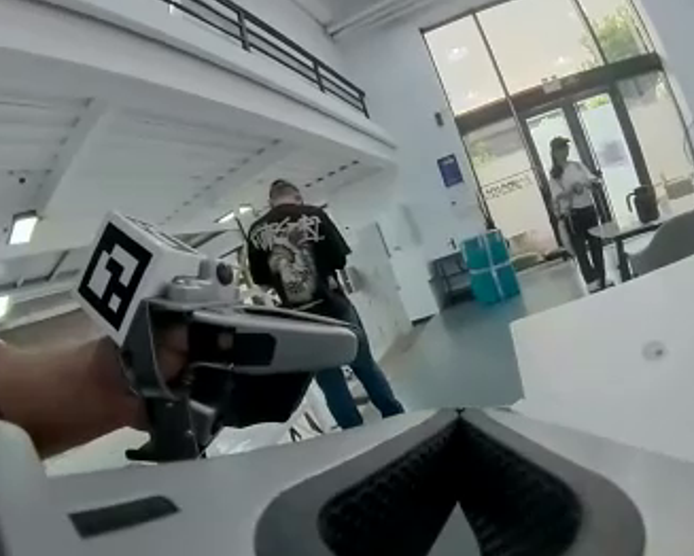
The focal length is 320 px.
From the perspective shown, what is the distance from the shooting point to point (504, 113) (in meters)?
4.111

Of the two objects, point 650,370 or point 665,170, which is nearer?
point 650,370

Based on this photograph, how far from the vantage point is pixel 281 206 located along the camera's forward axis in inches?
72.35

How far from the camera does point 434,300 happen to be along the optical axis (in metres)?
4.601

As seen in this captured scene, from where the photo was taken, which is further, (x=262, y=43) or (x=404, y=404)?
(x=262, y=43)

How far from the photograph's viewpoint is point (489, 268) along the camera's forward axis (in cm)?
372.2

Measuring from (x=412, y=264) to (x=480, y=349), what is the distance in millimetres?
2196

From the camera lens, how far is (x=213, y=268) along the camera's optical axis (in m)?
0.248

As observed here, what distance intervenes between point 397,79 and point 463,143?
1.551 metres

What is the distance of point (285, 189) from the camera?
1.954m

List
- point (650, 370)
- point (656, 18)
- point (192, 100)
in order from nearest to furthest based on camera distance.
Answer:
1. point (650, 370)
2. point (192, 100)
3. point (656, 18)

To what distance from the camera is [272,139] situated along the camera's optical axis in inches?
137.76

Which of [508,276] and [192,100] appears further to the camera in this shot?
[508,276]

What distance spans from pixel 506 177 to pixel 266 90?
3556 millimetres

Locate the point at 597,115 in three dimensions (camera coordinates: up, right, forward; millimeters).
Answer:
(2501, 3560, 3416)

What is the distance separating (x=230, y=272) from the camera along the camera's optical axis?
26.3 centimetres

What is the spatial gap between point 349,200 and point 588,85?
14.229 ft

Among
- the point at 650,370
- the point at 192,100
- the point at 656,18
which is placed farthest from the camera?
the point at 656,18

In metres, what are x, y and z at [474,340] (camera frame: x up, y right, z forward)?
(-0.638, 1.213, 2.951)

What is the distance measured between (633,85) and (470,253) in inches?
150.22

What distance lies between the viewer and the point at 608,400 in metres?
0.369

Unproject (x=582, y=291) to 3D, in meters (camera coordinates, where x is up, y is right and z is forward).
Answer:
(-0.176, 2.355, 2.656)

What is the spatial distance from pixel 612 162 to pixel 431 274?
10.896 ft
